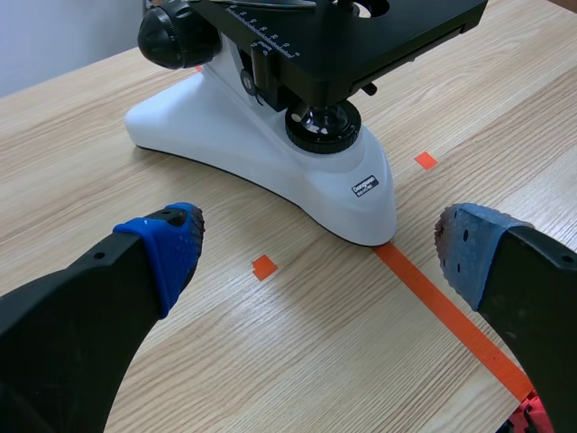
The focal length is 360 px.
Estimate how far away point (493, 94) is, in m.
0.448
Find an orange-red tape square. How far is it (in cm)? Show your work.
Pixel: (263, 267)
Opposite edges: (253, 274), (272, 261)
Size in pixels = √((272 - 253)² + (274 - 261)²) = 23 px
Actual size ≈ 2.0 cm
Distance = focal length · actual size / size in pixels = 360 · 2.0 / 23 = 31.3 cm
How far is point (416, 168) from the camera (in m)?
0.383
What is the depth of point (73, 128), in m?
0.411
